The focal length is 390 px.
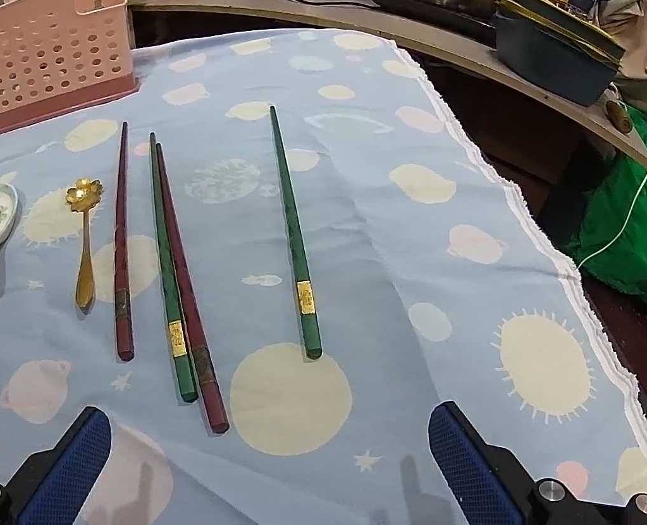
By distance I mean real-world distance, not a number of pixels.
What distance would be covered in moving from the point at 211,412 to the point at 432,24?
0.836 m

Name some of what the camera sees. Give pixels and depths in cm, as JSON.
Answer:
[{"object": "green chopsticks", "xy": [293, 234], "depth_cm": 22.5}]

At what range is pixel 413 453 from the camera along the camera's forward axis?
0.146 meters

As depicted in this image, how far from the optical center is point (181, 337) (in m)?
0.172

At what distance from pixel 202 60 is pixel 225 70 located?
0.056 meters

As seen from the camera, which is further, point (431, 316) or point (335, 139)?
point (335, 139)

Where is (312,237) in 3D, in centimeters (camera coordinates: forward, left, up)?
(22.5, 0.6, 1.4)

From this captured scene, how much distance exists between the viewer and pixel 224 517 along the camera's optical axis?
12.1 cm

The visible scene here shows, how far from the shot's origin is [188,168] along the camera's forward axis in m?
0.270

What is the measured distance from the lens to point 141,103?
1.111 ft

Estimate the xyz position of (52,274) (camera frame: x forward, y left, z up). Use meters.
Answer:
(0.195, 0.161, -0.004)

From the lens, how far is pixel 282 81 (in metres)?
0.370

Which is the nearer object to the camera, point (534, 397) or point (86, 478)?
point (86, 478)

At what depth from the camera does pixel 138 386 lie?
0.516 feet

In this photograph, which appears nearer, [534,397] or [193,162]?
[534,397]

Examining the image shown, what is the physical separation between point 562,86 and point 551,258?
0.445m

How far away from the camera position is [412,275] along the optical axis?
20.9 centimetres

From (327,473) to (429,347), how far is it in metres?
0.076
